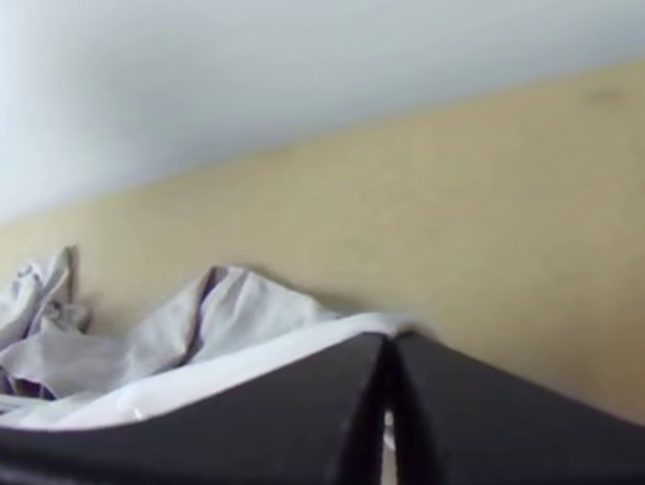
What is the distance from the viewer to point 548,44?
0.483 metres

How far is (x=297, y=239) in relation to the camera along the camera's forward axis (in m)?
0.490

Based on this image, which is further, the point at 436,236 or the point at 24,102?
the point at 24,102

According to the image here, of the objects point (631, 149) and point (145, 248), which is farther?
point (145, 248)

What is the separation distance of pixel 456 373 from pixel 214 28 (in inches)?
20.93

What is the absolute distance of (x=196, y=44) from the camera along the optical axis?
565 mm

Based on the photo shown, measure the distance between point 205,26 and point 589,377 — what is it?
0.447 metres

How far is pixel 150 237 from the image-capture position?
0.607 metres

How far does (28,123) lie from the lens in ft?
2.275

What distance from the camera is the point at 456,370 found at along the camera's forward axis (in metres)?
0.078

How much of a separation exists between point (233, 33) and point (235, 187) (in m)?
0.146

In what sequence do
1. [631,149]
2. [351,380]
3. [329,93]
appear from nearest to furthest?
[351,380] < [631,149] < [329,93]

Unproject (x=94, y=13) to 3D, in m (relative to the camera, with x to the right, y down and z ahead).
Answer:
(-0.232, -0.221, 0.560)

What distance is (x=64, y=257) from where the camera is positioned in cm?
65.3

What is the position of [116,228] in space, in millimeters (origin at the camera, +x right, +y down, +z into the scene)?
(-227, -12, 659)

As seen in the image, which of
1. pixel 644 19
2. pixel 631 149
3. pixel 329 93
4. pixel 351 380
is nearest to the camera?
pixel 351 380

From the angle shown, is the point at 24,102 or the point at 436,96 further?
the point at 24,102

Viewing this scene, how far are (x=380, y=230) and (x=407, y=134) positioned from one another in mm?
112

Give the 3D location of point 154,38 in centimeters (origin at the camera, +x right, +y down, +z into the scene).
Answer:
(-16.8, -19.4, 57.0)

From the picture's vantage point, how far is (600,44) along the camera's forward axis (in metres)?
0.468

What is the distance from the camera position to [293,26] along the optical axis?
1.736ft

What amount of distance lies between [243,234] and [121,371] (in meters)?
0.158

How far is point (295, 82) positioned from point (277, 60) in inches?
1.10
